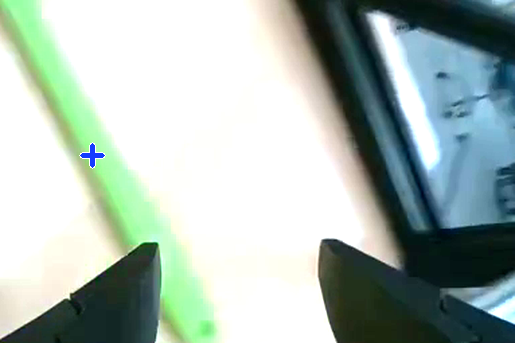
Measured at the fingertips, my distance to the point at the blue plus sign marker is 6.1 cm.
